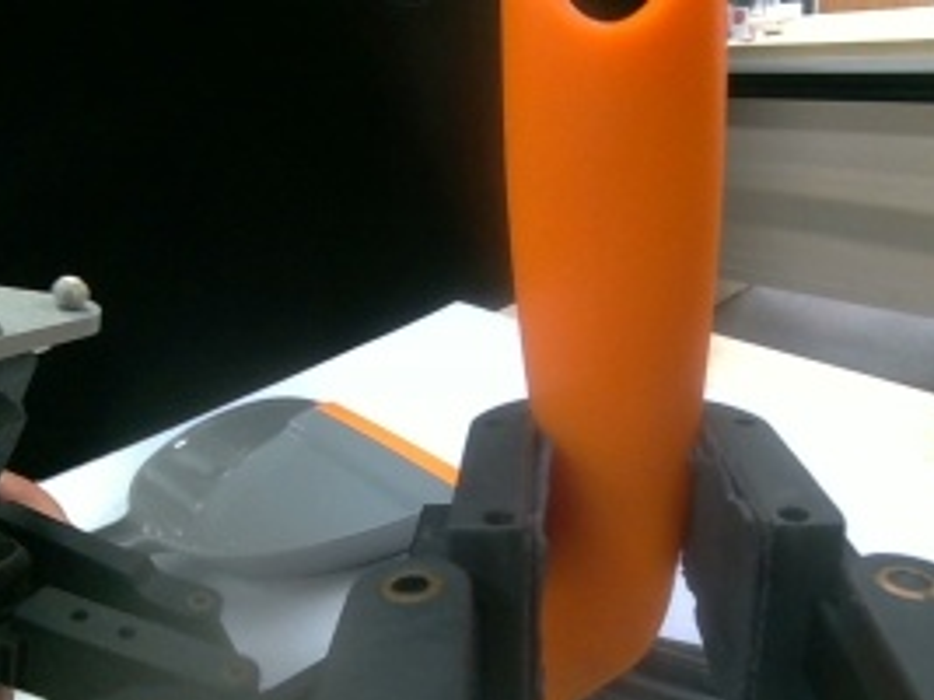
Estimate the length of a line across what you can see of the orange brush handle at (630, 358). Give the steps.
Physical size ≈ 2.0 cm
Edge pixels: (526, 358), (704, 358)
Size in pixels = 704 - 526 = 178 px
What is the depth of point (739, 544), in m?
0.079
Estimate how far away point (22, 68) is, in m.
0.603
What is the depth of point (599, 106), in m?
0.074
